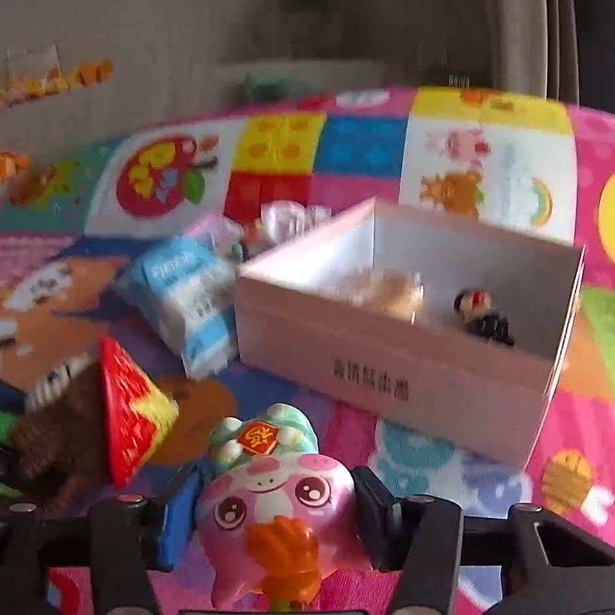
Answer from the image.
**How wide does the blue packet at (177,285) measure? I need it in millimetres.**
The blue packet at (177,285) measures 73 millimetres across.

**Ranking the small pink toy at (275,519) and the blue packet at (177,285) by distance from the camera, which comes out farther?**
From the camera's viewpoint, the farther of the small pink toy at (275,519) and the blue packet at (177,285) is the blue packet.

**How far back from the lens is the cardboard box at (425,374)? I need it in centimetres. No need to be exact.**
The z-distance from the camera to the cardboard box at (425,374) is 25 centimetres.

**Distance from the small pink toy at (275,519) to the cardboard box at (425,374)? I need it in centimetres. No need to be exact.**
As the crow flies, the cardboard box at (425,374) to the small pink toy at (275,519) is 17 centimetres.

